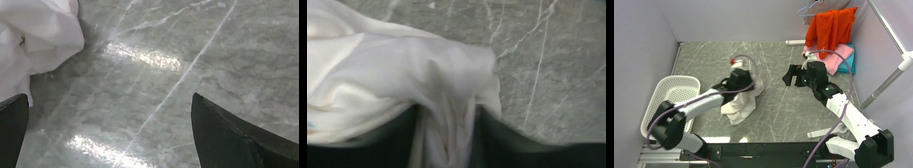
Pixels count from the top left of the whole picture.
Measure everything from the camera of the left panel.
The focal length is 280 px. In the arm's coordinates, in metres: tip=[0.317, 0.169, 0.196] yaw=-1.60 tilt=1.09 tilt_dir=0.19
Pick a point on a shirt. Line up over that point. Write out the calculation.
Shirt: pixel (15, 28)
Where the gripper would land: (177, 108)
Offset right in the image ~ -0.150 m
Offset up in the image ~ 0.083 m
Image right, in the arm's axes = (cos(yaw), sin(yaw)) = (cos(-1.60), sin(-1.60)) = (-0.029, -1.000)
Image up, in the arm's axes = (-sin(yaw), cos(yaw)) = (1.000, -0.029)
Move = offset right * image right + offset up * image up = -0.150 * (-0.029, -1.000) + 0.083 * (1.000, -0.029) = (0.087, 0.148) m
Goal = tip + move = (0.317, 0.169) + (0.087, 0.148) = (0.404, 0.317) m
Distance to move = sqrt(0.087**2 + 0.148**2) = 0.172 m
Lined up already (within 0.02 m)? 0.172 >= 0.02, so no
